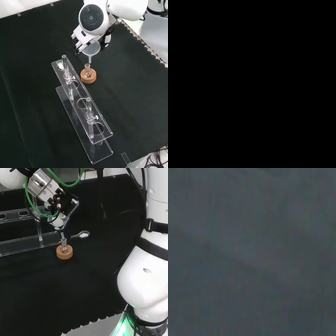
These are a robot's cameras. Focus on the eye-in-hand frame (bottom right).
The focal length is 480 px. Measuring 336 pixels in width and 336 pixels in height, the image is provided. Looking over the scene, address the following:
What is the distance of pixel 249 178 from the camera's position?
38.1cm

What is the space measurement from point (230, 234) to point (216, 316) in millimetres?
63

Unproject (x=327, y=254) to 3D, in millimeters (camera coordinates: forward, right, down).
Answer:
(424, 66, 2)

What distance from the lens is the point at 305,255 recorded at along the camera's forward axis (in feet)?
1.34

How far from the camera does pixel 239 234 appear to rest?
37.0 centimetres

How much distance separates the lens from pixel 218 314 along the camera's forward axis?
35.2cm

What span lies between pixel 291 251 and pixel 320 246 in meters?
0.03

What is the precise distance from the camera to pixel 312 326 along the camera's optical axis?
40.5cm

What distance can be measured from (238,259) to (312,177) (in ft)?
0.36

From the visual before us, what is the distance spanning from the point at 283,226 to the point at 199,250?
8.3cm

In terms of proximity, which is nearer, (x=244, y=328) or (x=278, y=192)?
(x=244, y=328)

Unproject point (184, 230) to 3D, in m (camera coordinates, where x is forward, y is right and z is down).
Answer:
(0.342, -0.048, -0.016)

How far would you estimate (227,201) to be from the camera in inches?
14.42

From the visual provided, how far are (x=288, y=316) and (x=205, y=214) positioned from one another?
109 millimetres

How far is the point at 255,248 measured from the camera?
14.87 inches

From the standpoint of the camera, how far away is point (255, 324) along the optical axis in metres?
0.37

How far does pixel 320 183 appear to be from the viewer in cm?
42.6

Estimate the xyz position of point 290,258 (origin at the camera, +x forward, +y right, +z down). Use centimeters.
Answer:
(39.8, 3.2, 0.5)
